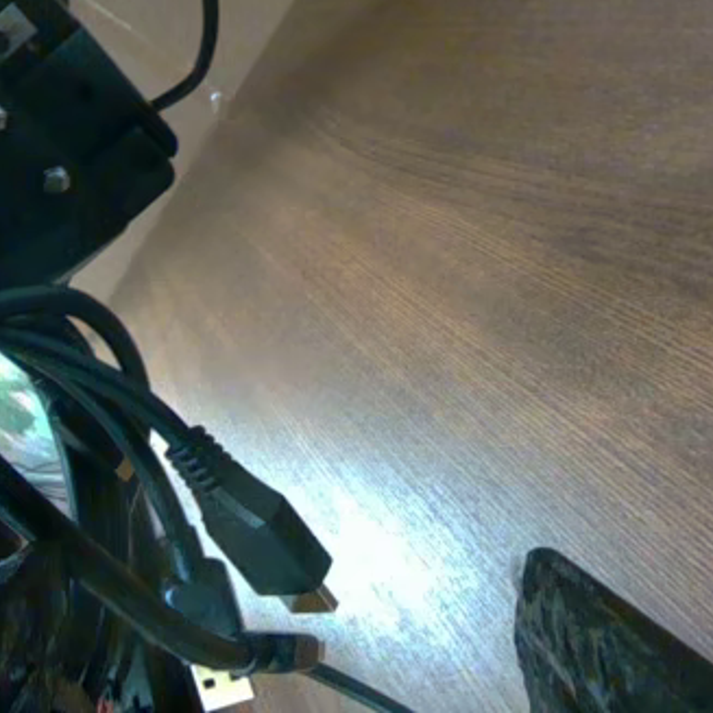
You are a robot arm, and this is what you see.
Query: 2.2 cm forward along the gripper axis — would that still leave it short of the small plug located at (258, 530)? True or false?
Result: true
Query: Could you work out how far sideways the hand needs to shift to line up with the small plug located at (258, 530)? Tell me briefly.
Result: Best guess: 0.9 cm left.
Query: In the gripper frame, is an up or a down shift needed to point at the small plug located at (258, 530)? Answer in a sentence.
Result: You'd move down.
